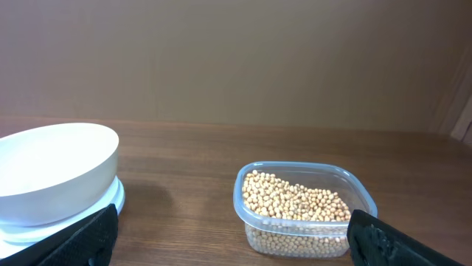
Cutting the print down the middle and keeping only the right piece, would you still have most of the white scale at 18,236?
no

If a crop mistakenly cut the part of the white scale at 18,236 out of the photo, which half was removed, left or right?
left

